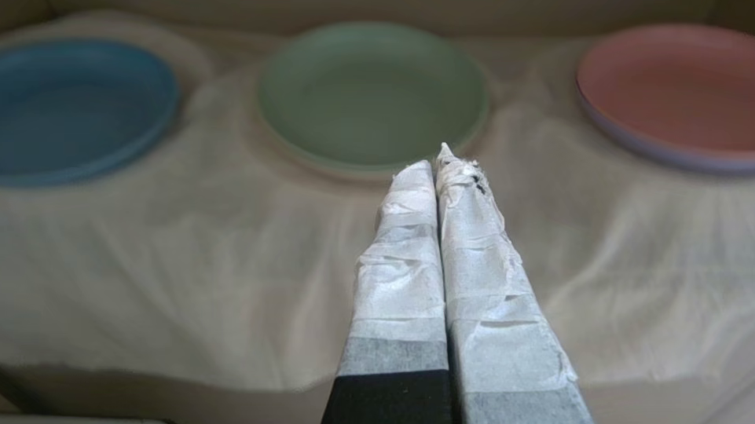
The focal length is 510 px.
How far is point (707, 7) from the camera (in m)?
0.580
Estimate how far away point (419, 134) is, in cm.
41.5
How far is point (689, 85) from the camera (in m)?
0.457
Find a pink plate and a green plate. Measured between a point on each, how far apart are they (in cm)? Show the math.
Pink plate: pixel (705, 93), depth: about 44.9 cm
Green plate: pixel (371, 93), depth: about 45.7 cm
Gap across the image: about 29.8 cm
Depth gap = 45.7 - 44.9 = 0.8 cm
Total distance = sqrt(gap across the image^2 + depth gap^2) = sqrt(29.8^2 + 0.8^2) = 29.8 cm
